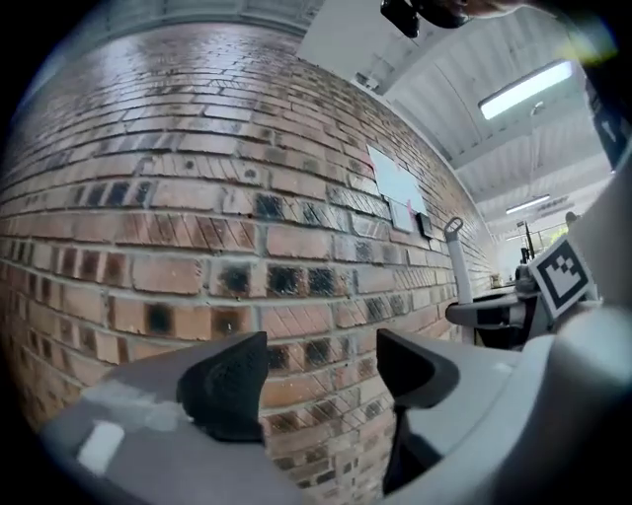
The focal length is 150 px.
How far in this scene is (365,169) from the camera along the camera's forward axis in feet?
1.269

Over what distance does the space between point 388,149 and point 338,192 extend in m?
0.432

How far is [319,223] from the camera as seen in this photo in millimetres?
274

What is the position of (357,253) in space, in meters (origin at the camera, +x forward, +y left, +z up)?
(0.300, -0.077, 0.006)

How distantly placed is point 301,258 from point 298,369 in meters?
0.179

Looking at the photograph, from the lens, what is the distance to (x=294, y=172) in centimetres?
27.4

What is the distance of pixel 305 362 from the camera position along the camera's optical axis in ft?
0.681

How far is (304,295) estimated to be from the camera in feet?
0.763

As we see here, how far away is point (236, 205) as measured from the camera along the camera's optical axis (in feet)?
0.695

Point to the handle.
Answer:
(459, 266)

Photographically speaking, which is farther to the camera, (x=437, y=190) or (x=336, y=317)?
(x=437, y=190)

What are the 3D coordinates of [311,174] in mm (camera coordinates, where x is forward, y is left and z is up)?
(291, 19, 176)

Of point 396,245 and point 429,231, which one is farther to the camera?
point 429,231

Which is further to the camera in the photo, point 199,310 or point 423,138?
point 423,138

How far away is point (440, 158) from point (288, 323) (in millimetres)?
1985

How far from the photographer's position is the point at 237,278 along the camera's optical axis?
0.194 meters

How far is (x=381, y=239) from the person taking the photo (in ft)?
1.130

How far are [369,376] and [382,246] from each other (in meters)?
0.291
